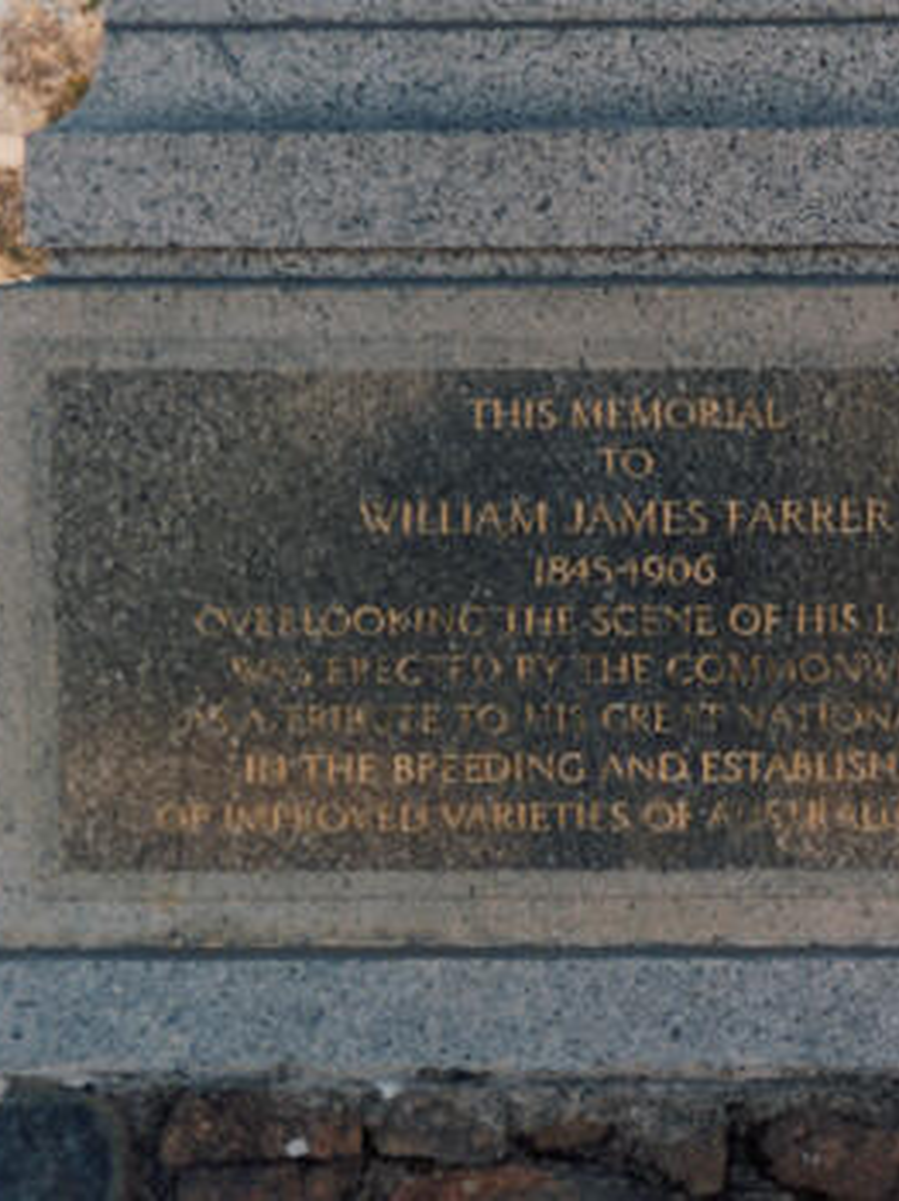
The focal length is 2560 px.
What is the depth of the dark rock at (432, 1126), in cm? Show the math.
Opposite edges: (372, 1128), (508, 1128)
Actual span ≈ 19.6 cm
Span in pixels = 508 - 372 = 136 px
Distance = focal length · actual span / span in pixels = 2560 · 19.6 / 136 = 368.9 cm
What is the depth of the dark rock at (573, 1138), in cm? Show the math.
Opposite edges: (526, 1140), (609, 1133)
Actual span ≈ 12.1 cm
Span in pixels = √((609 - 526)² + (1140 - 1133)²) = 83 px
Distance = focal length · actual span / span in pixels = 2560 · 12.1 / 83 = 373.2 cm
